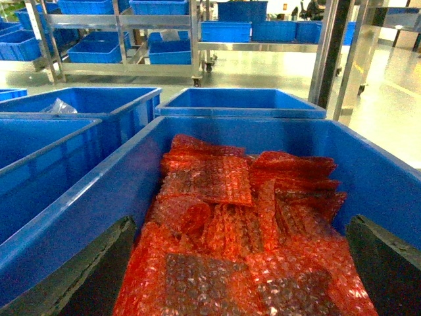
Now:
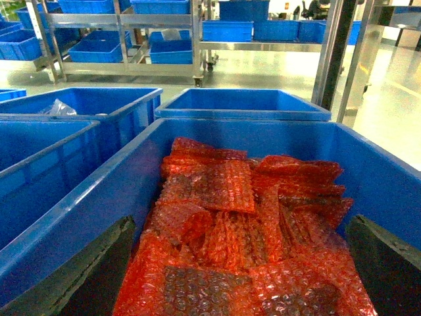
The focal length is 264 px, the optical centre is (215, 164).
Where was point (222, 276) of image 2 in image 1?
[220, 262]
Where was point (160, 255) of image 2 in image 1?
[161, 243]
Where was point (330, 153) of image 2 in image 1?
[325, 150]
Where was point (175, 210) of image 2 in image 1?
[175, 203]
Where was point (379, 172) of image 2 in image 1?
[371, 166]
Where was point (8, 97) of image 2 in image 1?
[9, 96]
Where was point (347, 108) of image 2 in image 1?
[343, 107]
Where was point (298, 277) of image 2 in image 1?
[292, 263]
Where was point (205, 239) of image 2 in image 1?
[204, 229]
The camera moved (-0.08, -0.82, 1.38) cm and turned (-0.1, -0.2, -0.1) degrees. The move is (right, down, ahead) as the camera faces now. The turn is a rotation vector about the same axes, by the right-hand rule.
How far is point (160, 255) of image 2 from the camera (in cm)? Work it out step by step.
Match in image 1: (161, 243)
Lens distortion: small
Without the rotation = (161, 243) rotated by (0.1, 0.2, 0.1) degrees = (162, 242)
Shift in y = 242 - 255 = -13 px
Pixels from centre = 242 - 164 = 78 px
Depth = (focal length * move down - pixels from centre * move ahead) / shift = (264 * (-0.82) - 78 * 1.38) / (-13) = (-216.48 - 107.64) / (-13) = -324.12 / (-13) = 24.9 cm
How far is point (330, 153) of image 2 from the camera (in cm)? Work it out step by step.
Match in image 1: (325, 150)
Lens distortion: small
Without the rotation = (325, 150) rotated by (0.1, 0.2, 0.1) degrees = (326, 150)
Shift in x = 326 - 330 = -4 px, too small to triangulate
Depth by eye ≈ 50.4 cm
